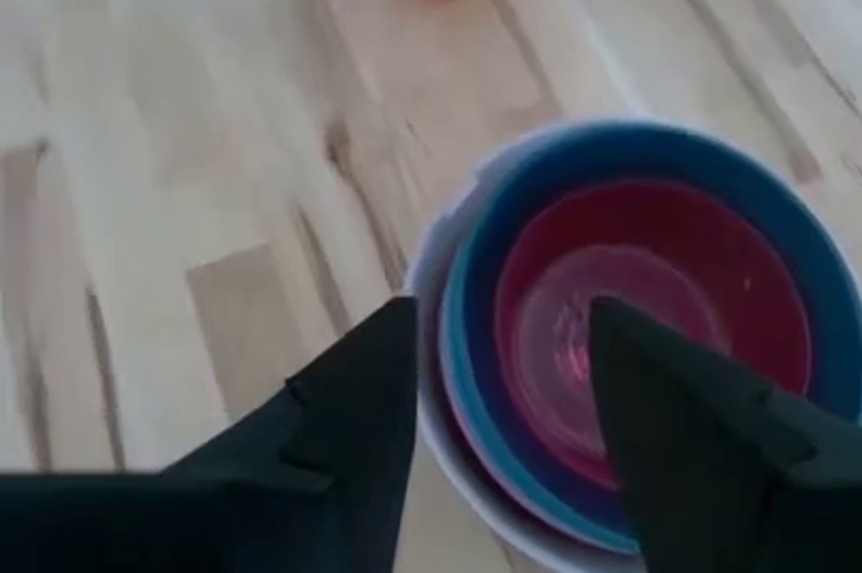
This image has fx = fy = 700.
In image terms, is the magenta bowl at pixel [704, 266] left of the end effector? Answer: No
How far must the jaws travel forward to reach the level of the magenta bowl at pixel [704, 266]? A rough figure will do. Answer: Something like 0.17m.
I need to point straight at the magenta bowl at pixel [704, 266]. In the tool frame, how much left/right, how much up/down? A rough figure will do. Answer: Move the gripper 0.10m right and 0.07m down.
